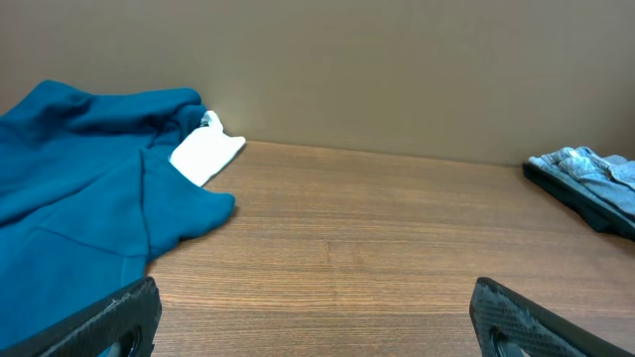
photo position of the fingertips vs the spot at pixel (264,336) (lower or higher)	higher
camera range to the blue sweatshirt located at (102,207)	323 mm
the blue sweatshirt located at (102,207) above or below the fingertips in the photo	above
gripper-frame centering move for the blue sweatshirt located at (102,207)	left: 218 mm, down: 96 mm
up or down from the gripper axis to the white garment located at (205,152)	down
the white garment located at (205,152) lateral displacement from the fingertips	left: 170 mm
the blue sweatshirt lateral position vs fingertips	left: 218 mm
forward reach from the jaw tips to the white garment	385 mm
